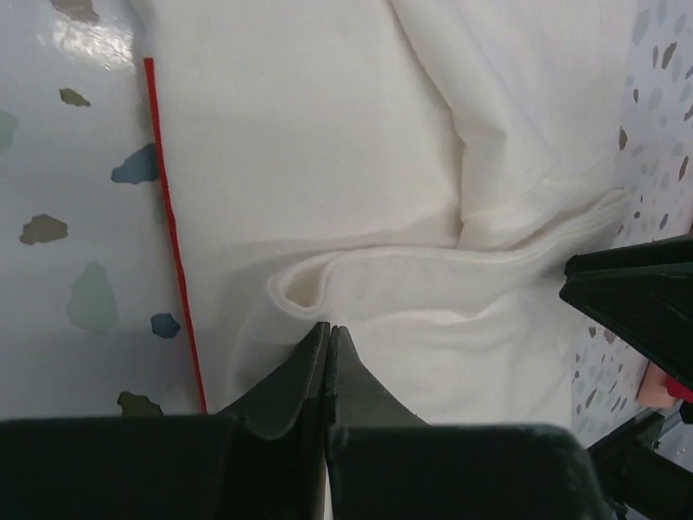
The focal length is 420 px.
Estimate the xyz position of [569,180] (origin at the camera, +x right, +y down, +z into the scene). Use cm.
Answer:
(11.3, -4.3, 21.9)

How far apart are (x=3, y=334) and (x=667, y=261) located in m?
0.261

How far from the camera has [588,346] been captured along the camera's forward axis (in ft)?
1.100

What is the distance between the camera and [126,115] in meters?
0.110

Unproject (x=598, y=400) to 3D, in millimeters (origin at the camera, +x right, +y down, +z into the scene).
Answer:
(225, 126, 384)

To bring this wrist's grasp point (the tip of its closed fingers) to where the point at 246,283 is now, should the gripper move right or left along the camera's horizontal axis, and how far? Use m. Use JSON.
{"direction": "left", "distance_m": 0.027}

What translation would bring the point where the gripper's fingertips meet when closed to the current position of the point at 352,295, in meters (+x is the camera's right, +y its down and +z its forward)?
(0.008, -0.013, 0.010)

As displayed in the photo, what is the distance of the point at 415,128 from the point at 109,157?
106 mm

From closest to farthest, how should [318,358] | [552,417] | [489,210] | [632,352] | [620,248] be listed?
[318,358]
[489,210]
[620,248]
[552,417]
[632,352]

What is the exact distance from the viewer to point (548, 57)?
0.194 m

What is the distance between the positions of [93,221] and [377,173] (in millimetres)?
94

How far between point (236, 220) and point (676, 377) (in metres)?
0.193

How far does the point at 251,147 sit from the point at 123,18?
0.044 m

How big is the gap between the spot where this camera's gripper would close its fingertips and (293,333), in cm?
1.6

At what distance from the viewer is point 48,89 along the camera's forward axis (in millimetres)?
99

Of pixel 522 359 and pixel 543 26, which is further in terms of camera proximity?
pixel 522 359

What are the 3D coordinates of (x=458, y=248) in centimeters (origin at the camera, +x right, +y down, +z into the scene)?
(4.8, -0.7, 19.2)

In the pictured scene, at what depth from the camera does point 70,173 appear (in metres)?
0.106

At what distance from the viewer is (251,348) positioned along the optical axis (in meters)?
0.137

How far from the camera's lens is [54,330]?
0.114 metres

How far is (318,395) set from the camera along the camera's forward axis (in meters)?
0.088

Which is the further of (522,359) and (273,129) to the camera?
(522,359)

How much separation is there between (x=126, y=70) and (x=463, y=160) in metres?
0.126

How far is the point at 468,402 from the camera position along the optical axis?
0.699 feet

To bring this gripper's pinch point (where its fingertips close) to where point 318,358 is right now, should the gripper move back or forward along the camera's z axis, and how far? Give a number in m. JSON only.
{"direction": "back", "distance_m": 0.038}

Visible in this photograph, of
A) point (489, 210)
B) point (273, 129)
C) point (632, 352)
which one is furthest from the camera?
point (632, 352)
